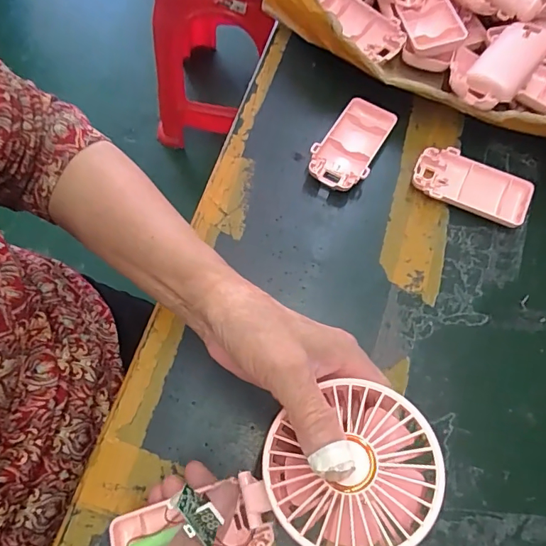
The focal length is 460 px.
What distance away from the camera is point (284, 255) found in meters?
0.384

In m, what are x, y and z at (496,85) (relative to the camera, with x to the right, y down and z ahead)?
(0.180, -0.151, 0.400)

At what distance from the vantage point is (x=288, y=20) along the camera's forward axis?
0.463 m

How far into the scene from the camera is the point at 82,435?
0.352m

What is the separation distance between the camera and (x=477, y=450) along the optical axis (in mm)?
330

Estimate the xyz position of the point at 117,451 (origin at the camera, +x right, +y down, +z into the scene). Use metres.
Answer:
(-0.109, 0.126, 0.312)

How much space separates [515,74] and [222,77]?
1.255 m

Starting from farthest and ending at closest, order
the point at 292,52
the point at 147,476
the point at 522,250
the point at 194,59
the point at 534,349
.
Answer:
the point at 194,59, the point at 292,52, the point at 522,250, the point at 534,349, the point at 147,476

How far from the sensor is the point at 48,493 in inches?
12.81

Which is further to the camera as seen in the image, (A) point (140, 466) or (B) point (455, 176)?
(B) point (455, 176)

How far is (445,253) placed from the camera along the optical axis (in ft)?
1.299

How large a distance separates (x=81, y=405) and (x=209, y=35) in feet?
4.826

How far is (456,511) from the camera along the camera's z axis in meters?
0.313

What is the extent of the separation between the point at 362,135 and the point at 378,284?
0.144m

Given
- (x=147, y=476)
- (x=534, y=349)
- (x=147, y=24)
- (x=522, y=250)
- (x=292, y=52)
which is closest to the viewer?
(x=147, y=476)

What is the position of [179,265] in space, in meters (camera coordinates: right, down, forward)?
(-0.056, -0.004, 0.273)

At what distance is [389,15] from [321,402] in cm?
38.3

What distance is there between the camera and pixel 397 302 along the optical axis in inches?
14.70

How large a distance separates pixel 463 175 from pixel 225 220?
21.0 centimetres

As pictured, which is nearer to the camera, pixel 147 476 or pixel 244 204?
pixel 147 476

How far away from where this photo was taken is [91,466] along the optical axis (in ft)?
1.005

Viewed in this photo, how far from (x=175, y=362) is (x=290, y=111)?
263 millimetres

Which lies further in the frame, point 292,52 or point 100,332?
point 292,52
